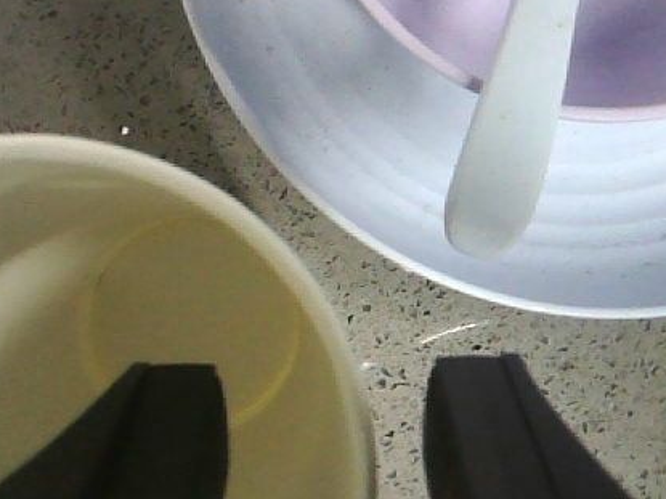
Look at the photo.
### depth of point [206, 79]
Tell me briefly.
22.4 cm.

### Give me the range from the camera to the cup located at [24, 342]. Tell me briefly.
16.9 cm from the camera.

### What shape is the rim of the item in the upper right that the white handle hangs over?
Its rim is curved and looks round.

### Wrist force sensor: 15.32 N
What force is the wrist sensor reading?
15.32 N

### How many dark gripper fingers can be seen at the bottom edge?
Two

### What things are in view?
A cream cup or bowl, a white plate or bowl, a purple bowl or cup, a white handle, gripper fingers and a speckled surface

